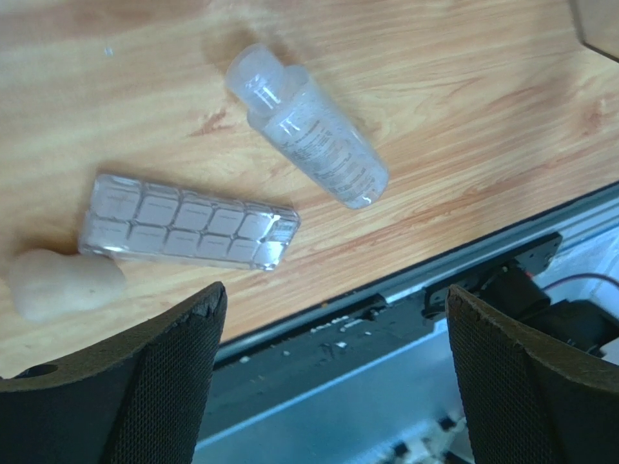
depth of the spot at pixel x=173, y=274: 29.8 centimeters.
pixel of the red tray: Not found.
the spot at pixel x=533, y=55 vs the spot at pixel x=549, y=129 nearer camera: The spot at pixel x=533, y=55.
grey-brown gridded palette (x, y): x=186, y=222
